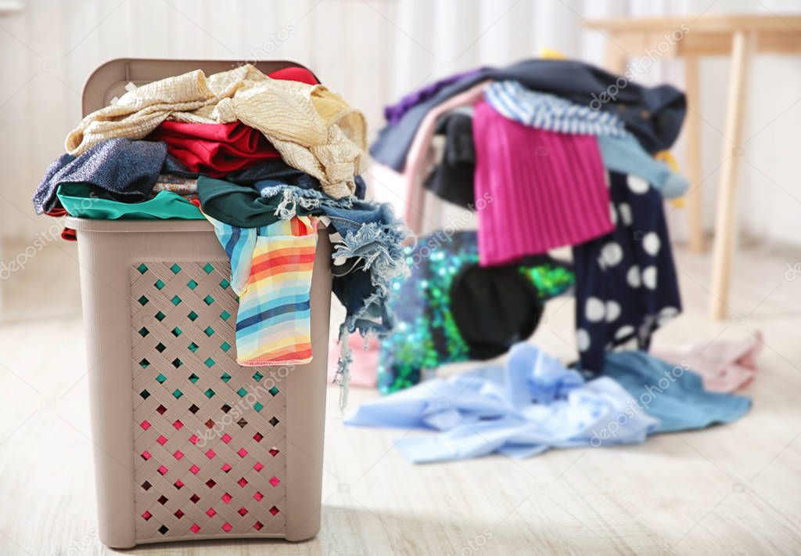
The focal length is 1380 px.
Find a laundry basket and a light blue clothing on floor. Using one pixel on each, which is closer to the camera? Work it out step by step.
Laundry basket: at (190, 377), depth: about 218.6 cm
Light blue clothing on floor: at (508, 411), depth: about 276.8 cm
Compare the depths: 218.6 < 276.8
Closer: laundry basket
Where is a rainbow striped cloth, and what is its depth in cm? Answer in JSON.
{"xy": [271, 289], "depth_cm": 212.4}
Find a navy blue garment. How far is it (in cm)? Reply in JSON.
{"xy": [562, 83], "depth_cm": 299.3}
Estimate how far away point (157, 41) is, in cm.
406.8
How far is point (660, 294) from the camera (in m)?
2.966
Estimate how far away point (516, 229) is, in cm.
286.5
